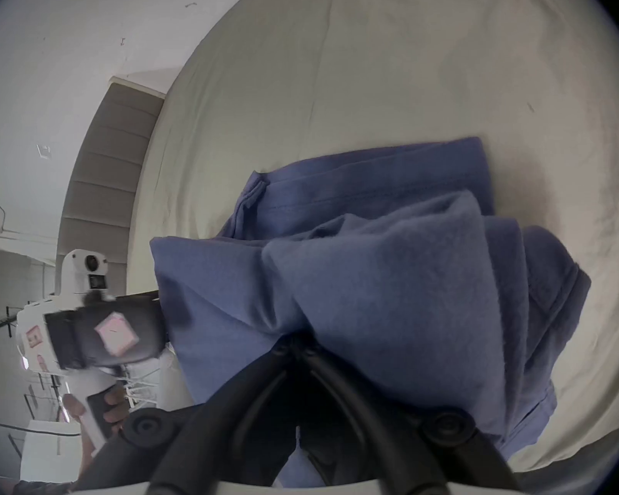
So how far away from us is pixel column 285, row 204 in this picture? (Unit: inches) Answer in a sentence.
From the lens, pixel column 285, row 204 is about 5 in away.
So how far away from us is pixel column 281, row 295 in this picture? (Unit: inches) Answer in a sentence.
From the lens, pixel column 281, row 295 is about 4 in away.
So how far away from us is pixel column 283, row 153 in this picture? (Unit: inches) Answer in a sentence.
From the lens, pixel column 283, row 153 is about 6 in away.
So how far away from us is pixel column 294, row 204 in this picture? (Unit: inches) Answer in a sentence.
From the lens, pixel column 294, row 204 is about 5 in away.
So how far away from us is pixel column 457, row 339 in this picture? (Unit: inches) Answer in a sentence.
From the lens, pixel column 457, row 339 is about 2 in away.
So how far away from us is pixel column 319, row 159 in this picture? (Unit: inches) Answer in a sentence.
From the lens, pixel column 319, row 159 is about 5 in away.
